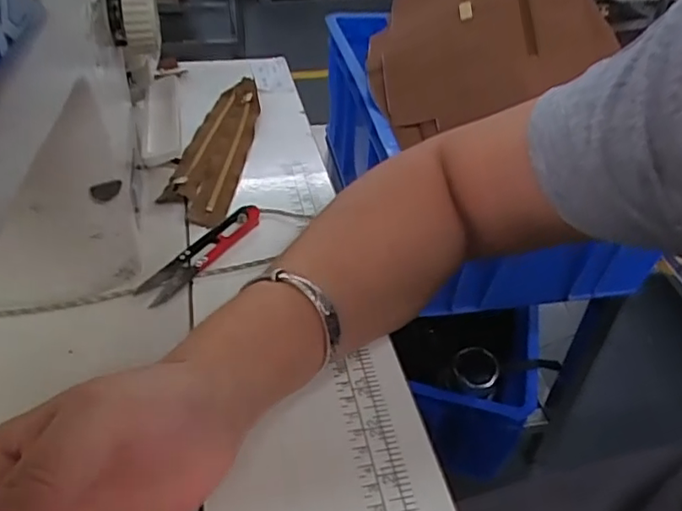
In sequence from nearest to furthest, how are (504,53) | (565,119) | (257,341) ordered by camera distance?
(257,341) → (565,119) → (504,53)

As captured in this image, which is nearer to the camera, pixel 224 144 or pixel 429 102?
pixel 224 144

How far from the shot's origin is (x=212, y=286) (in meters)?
0.38

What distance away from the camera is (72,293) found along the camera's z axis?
1.153 ft

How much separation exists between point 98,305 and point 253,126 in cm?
23.1

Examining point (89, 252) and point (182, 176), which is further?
point (182, 176)

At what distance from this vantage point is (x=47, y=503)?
0.541ft

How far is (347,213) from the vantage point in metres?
0.33

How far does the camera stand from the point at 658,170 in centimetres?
26.5

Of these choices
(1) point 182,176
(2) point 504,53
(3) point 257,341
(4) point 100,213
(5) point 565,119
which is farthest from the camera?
(2) point 504,53

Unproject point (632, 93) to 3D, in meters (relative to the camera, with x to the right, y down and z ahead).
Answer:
(0.133, -0.074, 0.271)

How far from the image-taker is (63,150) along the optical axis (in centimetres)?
29.5

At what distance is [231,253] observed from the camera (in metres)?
0.40

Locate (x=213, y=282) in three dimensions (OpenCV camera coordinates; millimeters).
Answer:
(-81, 17, 377)

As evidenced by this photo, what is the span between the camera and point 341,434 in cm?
29.7

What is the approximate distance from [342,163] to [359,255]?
2.351 feet

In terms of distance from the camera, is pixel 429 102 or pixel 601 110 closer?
pixel 601 110

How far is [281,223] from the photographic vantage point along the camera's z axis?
1.400ft

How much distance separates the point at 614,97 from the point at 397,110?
42.6 cm

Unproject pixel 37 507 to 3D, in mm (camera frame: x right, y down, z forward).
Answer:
(-83, 69, 164)

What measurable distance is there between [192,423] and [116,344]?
0.14m

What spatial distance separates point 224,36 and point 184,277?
2131 millimetres

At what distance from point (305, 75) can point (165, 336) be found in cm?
192.8
